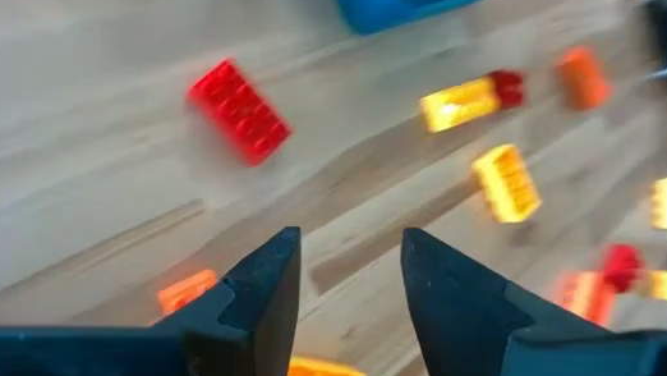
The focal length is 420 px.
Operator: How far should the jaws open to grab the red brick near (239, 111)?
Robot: 36 millimeters
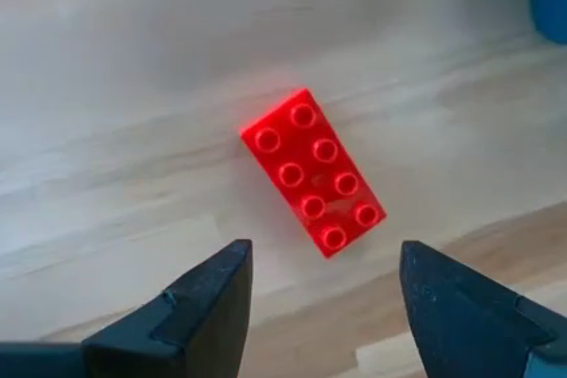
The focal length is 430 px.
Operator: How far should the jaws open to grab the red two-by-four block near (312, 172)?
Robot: 31 millimeters
